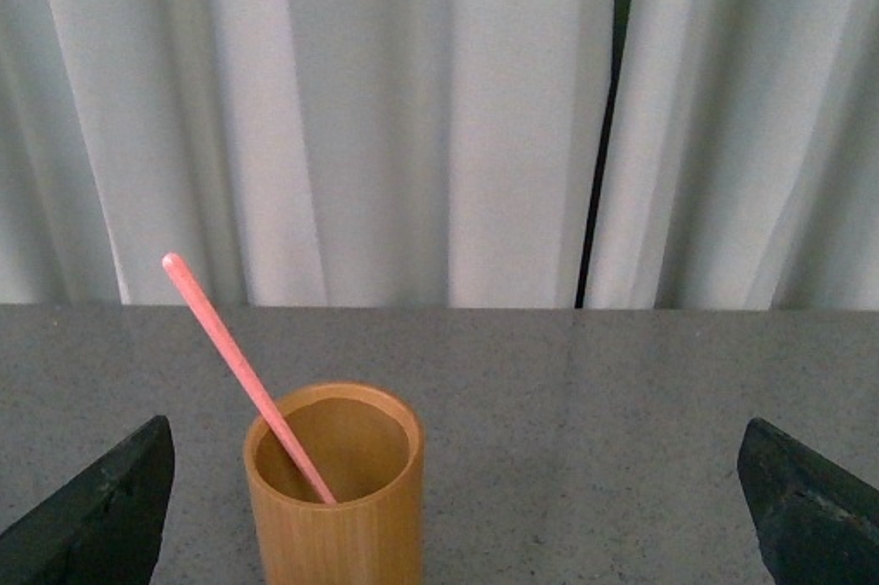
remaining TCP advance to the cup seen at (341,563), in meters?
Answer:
0.12 meters
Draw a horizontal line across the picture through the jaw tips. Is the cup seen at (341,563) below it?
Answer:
Yes
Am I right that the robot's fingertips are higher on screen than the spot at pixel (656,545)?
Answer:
Yes
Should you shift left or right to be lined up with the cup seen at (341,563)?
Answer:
Left
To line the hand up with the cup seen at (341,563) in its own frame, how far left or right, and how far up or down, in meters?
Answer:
Left by 0.03 meters, down by 0.18 meters
